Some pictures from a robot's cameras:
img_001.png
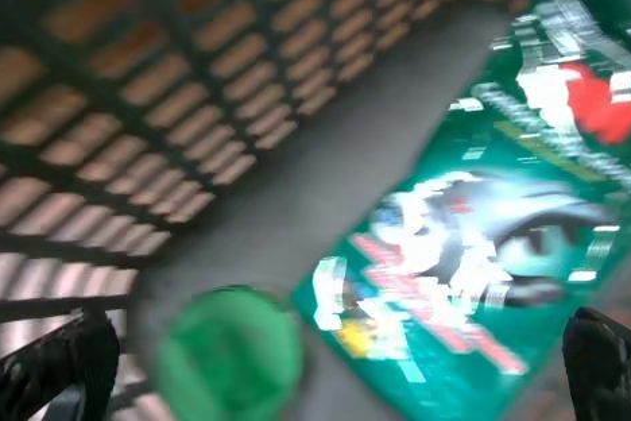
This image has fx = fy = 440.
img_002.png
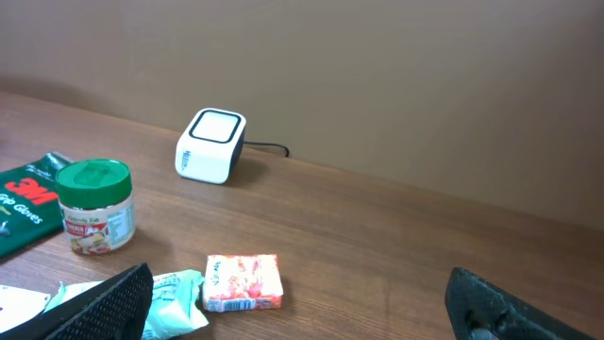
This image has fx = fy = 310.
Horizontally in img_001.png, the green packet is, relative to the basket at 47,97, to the right.
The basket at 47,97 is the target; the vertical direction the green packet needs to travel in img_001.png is up.
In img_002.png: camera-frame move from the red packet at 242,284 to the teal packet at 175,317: 4.3 centimeters to the left, 0.7 centimeters down and 5.1 centimeters back
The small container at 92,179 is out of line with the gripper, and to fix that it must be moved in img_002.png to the right.
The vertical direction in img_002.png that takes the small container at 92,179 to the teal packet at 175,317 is down.
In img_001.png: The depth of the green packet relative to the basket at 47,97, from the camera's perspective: farther.
